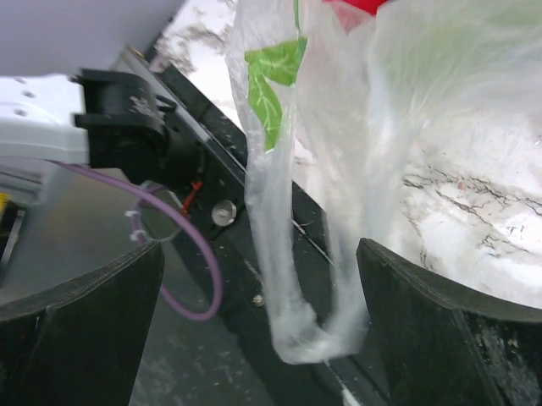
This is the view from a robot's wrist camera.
| distance from camera to the surface at (371, 249) | 130 mm |
| estimated depth of the surface at (394, 71) | 312 mm |
| shallower of the surface at (445, 369) and the surface at (305, 268) | The surface at (445, 369) |
